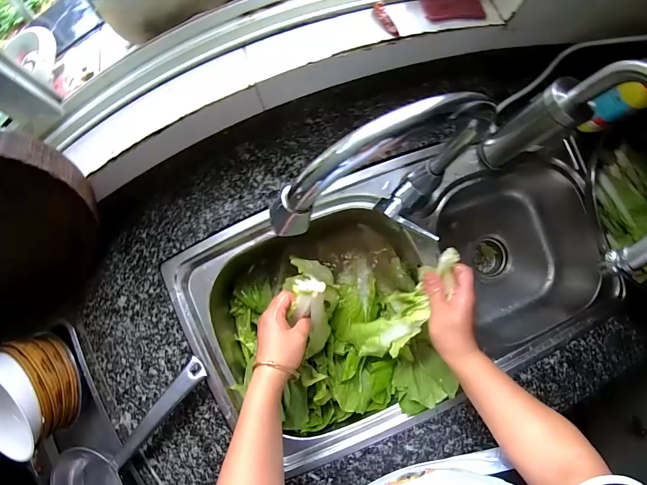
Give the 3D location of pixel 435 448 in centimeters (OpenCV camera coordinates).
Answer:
(15.8, 30.8, 48.9)

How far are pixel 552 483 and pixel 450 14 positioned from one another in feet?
1.856

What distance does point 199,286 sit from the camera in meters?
0.548

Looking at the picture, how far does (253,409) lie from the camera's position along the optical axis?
0.403 meters

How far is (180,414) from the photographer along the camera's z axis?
1.679ft

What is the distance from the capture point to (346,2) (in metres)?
0.403

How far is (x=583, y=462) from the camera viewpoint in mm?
268

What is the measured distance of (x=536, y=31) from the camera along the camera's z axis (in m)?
0.424

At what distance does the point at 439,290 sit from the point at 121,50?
0.615 metres

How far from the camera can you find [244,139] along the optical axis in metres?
0.550

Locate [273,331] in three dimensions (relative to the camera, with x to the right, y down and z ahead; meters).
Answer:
(-0.063, 0.106, 0.455)

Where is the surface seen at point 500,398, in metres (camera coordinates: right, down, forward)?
(0.193, 0.173, 0.362)

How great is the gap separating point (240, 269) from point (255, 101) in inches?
11.20

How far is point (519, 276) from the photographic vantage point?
70.1cm

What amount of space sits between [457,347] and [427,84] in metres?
0.405

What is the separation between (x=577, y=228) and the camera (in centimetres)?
62.0

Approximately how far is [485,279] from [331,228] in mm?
331

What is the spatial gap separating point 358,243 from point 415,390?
10.57 inches
